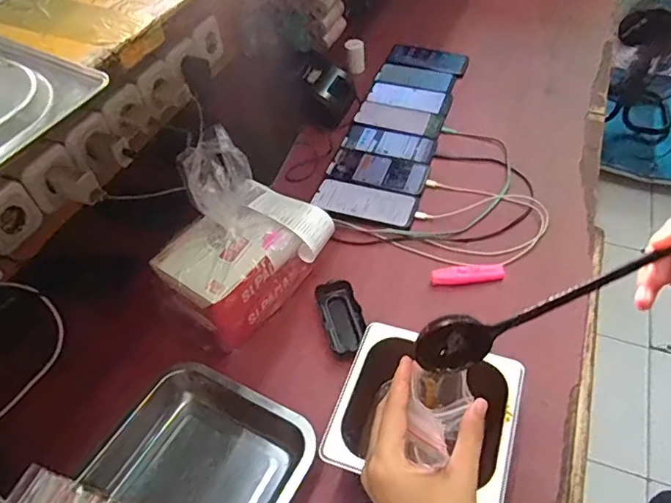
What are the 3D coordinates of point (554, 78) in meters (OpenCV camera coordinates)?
(0.477, -0.377, 1.086)

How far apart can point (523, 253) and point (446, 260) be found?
11.4cm

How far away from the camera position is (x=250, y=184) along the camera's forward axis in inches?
26.89

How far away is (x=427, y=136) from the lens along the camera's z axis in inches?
37.10

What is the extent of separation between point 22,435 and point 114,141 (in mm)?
420

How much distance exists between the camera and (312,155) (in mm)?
903

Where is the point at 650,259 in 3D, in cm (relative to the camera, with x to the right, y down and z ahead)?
(17.9, 0.4, 27.9)

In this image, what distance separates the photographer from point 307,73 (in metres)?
0.96

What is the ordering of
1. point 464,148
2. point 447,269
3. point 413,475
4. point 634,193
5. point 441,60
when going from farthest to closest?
1. point 634,193
2. point 441,60
3. point 464,148
4. point 447,269
5. point 413,475

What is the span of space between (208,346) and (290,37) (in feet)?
2.48

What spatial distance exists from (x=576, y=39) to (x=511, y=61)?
15.0 centimetres

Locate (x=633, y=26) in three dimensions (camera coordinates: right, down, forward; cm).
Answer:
(99.6, -75.5, 164.6)

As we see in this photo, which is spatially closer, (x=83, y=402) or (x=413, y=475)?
(x=413, y=475)

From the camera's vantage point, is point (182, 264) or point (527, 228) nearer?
point (182, 264)

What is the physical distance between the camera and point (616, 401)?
1.26 meters

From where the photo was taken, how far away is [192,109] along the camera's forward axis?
861 millimetres

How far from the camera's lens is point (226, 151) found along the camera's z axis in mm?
594

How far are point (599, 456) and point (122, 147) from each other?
131.7 cm

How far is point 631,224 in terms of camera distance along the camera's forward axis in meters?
1.79

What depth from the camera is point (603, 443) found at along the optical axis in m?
1.29

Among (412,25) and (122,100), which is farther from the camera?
(412,25)

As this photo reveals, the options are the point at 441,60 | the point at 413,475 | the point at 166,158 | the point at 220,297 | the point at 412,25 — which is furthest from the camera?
the point at 412,25

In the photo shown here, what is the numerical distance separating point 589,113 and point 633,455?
34.63 inches
